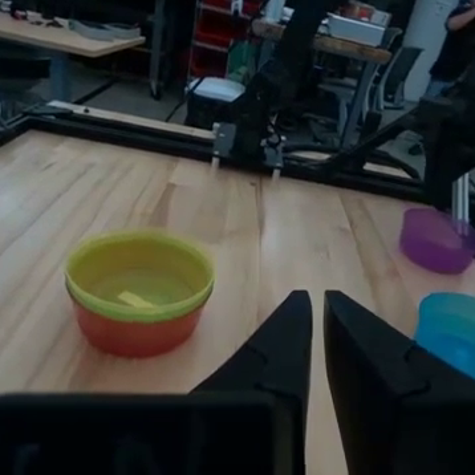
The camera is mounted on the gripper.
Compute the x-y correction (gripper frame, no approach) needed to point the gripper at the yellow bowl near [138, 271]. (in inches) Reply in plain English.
In the gripper's frame, pointing the fingers straight at the yellow bowl near [138, 271] calls for a shift of 5.7 inches to the left and 4.1 inches down.

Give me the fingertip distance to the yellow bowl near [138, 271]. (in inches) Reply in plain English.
Distance from the claw tips to the yellow bowl near [138, 271] is estimated at 12.4 inches.

